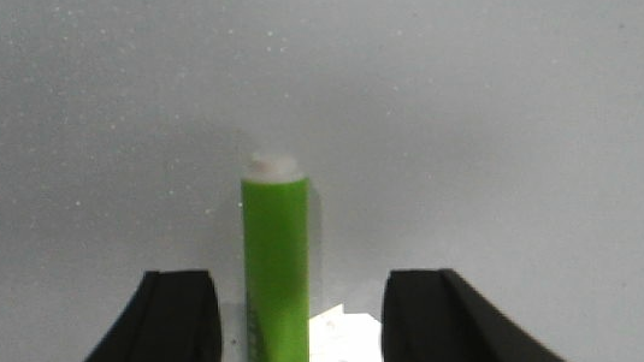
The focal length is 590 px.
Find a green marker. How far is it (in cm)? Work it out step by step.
Pixel: (275, 187)
Edge pixels: (247, 308), (309, 308)
Span in pixels = 309 - 247 = 62 px
Real span ≈ 1.5 cm
Distance from the camera = focal length · real span / span in pixels = 590 · 1.5 / 62 = 14.3 cm
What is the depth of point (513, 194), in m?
0.155
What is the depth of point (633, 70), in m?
0.154
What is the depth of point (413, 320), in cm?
9.4
